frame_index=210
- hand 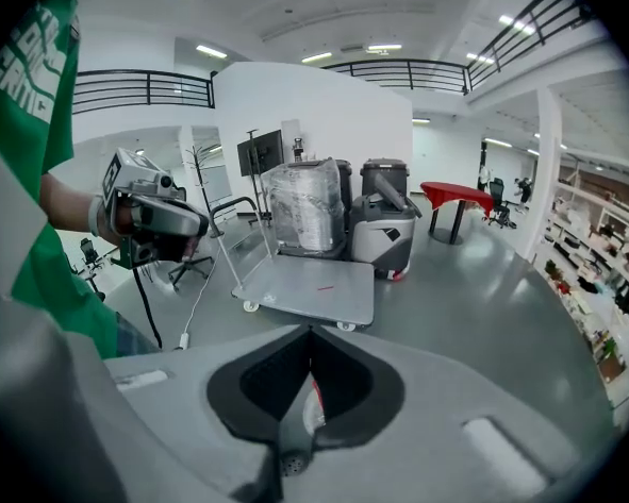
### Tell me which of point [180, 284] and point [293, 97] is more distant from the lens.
Point [293, 97].

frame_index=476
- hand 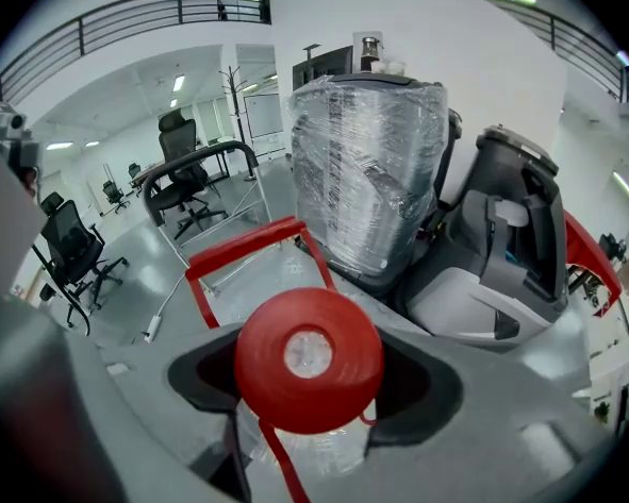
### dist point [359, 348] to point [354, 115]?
0.62 meters.

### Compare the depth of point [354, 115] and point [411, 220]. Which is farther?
Point [411, 220].

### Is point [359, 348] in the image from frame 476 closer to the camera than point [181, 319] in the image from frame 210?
Yes.

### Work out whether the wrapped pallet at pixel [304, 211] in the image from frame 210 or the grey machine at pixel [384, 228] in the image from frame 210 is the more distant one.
The wrapped pallet.

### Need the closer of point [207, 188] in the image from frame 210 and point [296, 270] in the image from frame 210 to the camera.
Point [296, 270] in the image from frame 210.

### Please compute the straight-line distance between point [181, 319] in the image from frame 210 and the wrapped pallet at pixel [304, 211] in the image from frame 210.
1.55 meters.

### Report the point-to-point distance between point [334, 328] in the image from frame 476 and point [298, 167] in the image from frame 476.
0.83 meters.

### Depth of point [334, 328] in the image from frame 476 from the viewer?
0.08 meters.

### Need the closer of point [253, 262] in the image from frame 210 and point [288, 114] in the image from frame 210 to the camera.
Point [253, 262] in the image from frame 210.

